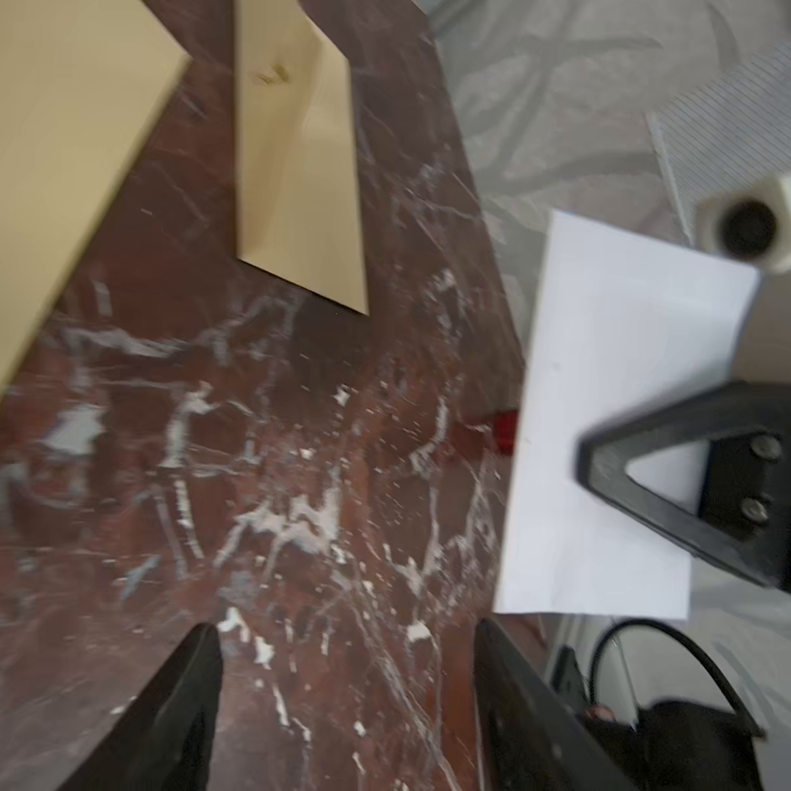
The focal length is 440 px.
What sign is the paper seen at (602, 383)'s horizontal offset from centre if rightward counts as positive, positive or negative?
Answer:
Positive.
Of the left or right border of the picture, which does the paper seen at (602, 383) sit away from?
Answer:
Left.
